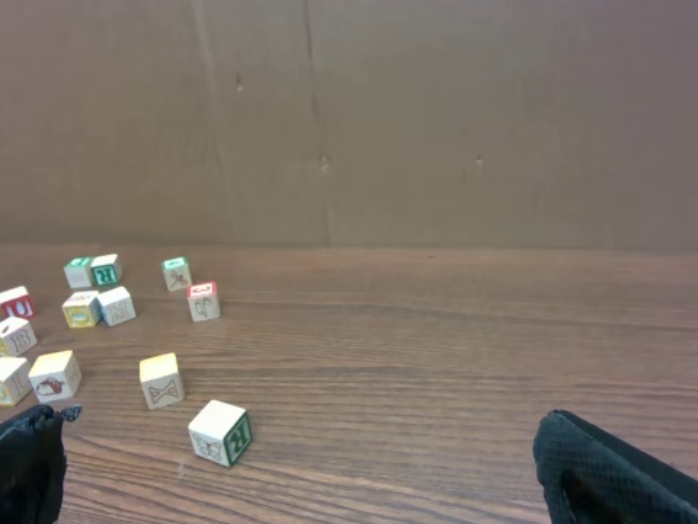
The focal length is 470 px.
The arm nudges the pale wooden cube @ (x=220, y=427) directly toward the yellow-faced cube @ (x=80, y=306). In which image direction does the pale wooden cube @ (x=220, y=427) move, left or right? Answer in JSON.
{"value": "left"}
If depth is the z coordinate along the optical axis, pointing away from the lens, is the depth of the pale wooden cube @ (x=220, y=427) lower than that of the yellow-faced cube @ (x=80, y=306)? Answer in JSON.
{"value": "yes"}
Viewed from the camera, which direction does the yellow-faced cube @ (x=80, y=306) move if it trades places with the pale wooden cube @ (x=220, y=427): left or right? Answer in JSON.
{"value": "right"}
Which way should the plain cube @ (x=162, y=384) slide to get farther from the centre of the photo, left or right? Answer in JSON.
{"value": "left"}
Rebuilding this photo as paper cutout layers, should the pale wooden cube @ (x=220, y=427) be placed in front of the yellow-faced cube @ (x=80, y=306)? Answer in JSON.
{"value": "yes"}
